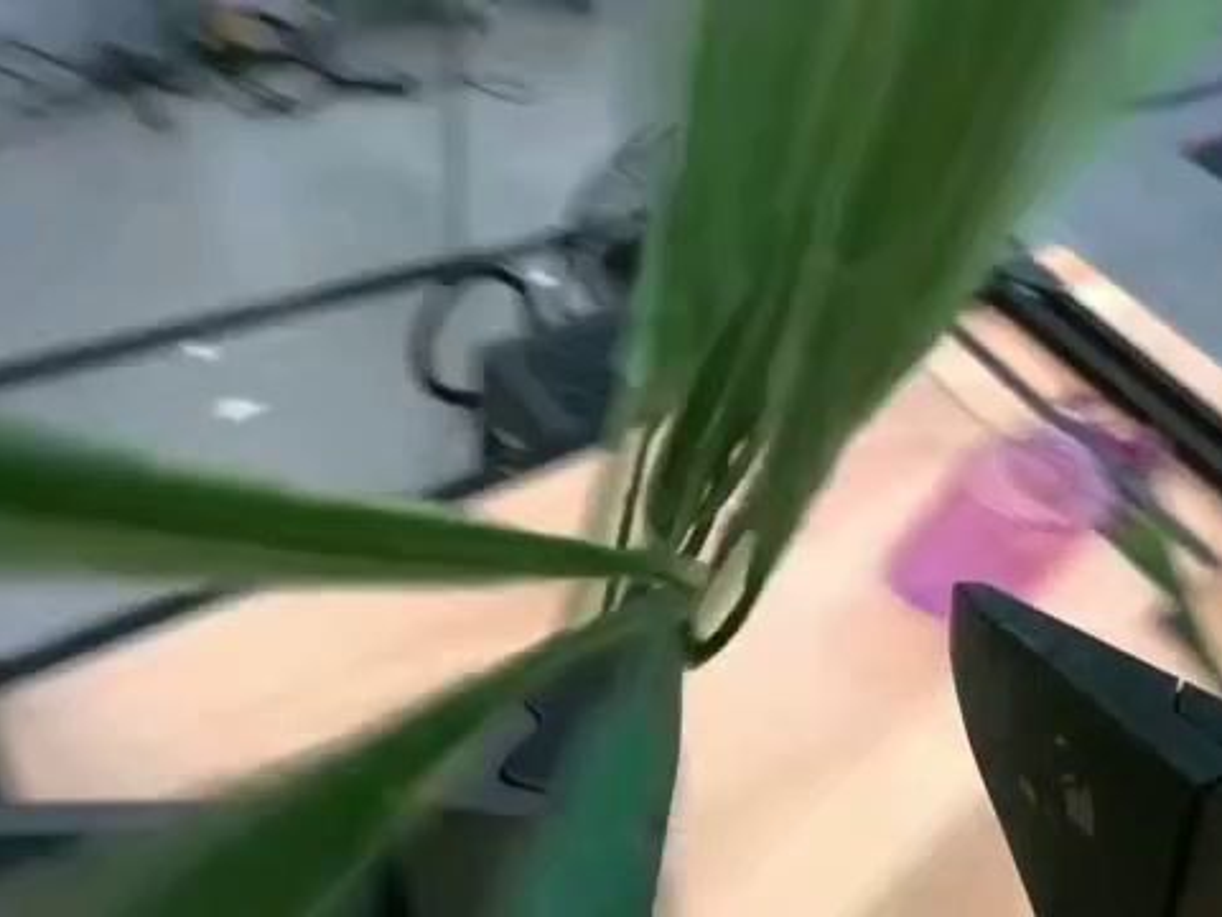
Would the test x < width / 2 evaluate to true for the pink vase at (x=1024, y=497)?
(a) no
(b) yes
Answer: (a) no
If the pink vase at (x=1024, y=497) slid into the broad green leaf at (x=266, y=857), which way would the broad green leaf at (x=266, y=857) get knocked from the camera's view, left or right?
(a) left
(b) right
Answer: (a) left
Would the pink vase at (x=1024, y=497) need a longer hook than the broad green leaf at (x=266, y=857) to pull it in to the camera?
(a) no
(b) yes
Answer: (b) yes
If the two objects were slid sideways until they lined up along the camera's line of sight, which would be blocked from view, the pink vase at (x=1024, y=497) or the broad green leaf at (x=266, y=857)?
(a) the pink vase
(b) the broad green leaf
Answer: (a) the pink vase
